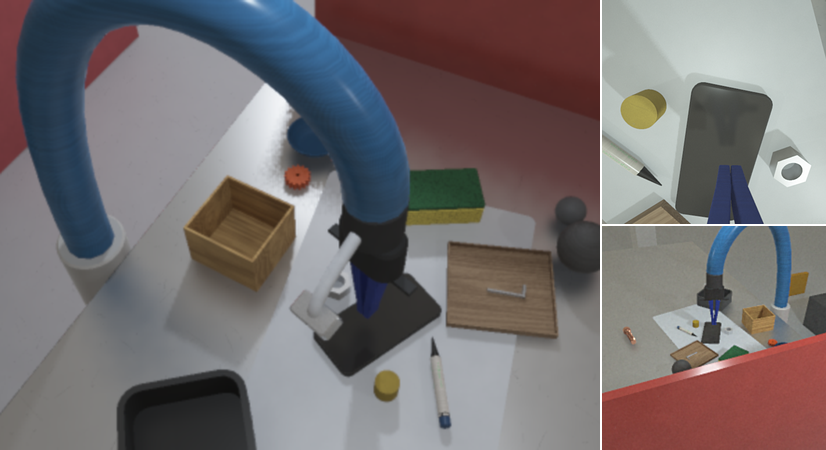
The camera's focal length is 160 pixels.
**Tell me the distance between the camera and pixel x=743, y=155.**
16.1 cm

**I want to know how far the nut at x=791, y=173 is from the cylinder at x=643, y=108.**
15.4 cm

**Checking: how far is the phone at x=718, y=141 from my camera right now?**
15.7 cm

**Quick sanity check: the nut at x=791, y=173 more than 9 cm out from the camera? (yes/no)**
yes

